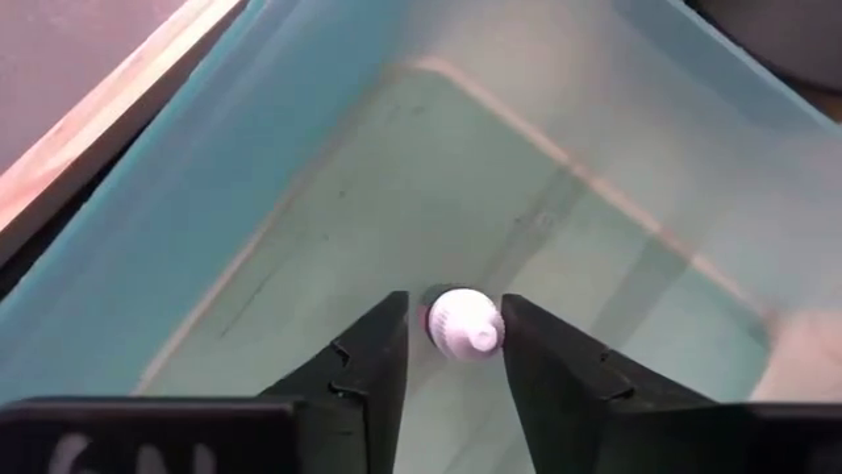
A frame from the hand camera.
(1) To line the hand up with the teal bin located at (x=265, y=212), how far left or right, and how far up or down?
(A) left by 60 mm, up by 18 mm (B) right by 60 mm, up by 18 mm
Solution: A
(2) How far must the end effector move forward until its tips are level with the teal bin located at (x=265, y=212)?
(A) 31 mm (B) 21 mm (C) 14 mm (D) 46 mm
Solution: A
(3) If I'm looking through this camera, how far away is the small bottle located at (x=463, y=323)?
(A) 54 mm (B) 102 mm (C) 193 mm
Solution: B
